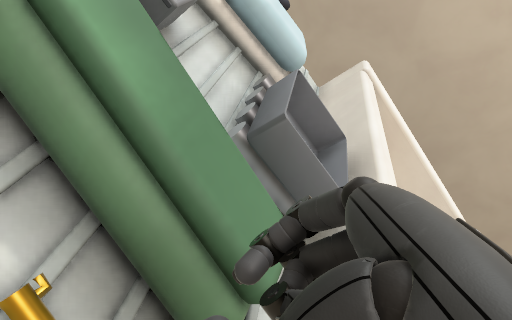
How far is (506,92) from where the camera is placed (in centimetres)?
172.4

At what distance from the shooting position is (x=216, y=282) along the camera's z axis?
0.809ft

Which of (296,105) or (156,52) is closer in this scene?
(156,52)

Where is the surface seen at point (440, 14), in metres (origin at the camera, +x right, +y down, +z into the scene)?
(0.805, -0.635, 1.609)

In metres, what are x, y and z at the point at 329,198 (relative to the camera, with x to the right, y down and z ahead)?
(0.026, 0.014, 0.130)

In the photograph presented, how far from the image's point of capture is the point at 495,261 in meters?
0.07

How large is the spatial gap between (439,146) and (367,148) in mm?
1583

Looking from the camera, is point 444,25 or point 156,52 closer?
point 156,52

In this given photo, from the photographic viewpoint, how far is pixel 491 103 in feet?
5.78

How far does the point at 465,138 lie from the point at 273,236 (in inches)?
79.71

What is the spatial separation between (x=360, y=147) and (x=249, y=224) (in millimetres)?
352

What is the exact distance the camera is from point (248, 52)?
2.014 feet

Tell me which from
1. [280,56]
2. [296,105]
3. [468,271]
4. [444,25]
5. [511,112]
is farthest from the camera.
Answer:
[511,112]

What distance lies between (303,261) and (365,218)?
53 millimetres

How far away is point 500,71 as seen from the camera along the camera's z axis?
5.519ft

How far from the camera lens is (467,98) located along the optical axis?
1771 millimetres

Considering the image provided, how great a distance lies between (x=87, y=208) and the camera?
255 mm

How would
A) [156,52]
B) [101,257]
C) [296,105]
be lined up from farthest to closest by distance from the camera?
[296,105], [156,52], [101,257]

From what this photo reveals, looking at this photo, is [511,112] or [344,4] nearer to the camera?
[344,4]

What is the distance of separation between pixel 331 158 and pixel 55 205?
0.37 metres

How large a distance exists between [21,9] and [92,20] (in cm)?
4.0

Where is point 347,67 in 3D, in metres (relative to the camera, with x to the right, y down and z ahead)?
(0.447, -0.452, 1.801)

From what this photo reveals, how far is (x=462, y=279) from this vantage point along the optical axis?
0.07m
